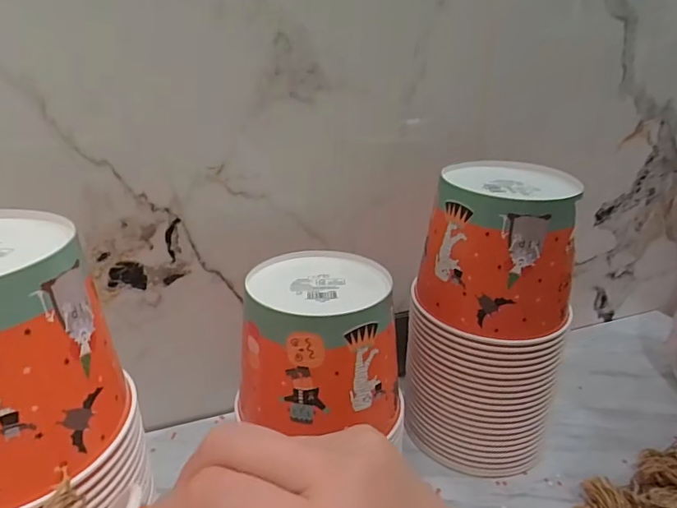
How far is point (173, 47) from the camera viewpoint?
0.444 meters

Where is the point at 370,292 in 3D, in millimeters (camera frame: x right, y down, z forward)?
(27, 33, 422)

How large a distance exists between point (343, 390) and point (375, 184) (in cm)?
25.8

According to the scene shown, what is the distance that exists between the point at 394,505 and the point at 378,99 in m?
0.435

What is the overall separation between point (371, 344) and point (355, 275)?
8.0cm

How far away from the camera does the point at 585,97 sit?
27.01 inches

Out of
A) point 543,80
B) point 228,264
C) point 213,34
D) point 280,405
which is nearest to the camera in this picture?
point 280,405

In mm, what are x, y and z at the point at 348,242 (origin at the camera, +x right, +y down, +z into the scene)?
(12, -13, 579)

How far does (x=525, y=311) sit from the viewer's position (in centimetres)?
44.4

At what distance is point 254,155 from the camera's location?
0.508m

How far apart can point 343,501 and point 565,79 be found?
72.1 centimetres

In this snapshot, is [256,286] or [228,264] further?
[228,264]

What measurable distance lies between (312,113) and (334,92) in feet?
0.109

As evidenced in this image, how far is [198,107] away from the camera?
0.472 meters

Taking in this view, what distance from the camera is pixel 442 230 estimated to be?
18.24 inches

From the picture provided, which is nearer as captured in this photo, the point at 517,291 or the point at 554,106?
the point at 517,291

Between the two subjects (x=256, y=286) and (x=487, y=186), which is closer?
(x=256, y=286)

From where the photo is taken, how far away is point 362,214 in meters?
0.575

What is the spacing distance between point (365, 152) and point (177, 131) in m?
0.201

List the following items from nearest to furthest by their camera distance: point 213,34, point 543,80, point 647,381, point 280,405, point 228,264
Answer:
point 280,405 → point 213,34 → point 228,264 → point 647,381 → point 543,80

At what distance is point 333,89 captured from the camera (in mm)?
510

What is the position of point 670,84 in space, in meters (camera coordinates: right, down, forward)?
(0.479, -0.245, 0.703)

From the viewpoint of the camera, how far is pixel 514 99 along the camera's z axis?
2.595 feet
